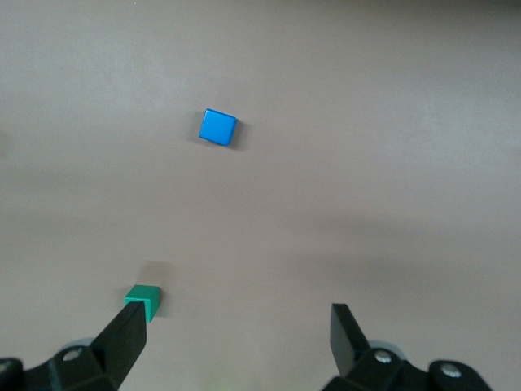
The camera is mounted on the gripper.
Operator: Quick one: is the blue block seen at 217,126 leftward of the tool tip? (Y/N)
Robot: Y
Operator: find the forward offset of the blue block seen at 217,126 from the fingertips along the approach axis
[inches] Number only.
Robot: 14
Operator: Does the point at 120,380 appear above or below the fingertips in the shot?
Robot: below
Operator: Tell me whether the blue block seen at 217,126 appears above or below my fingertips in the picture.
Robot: above
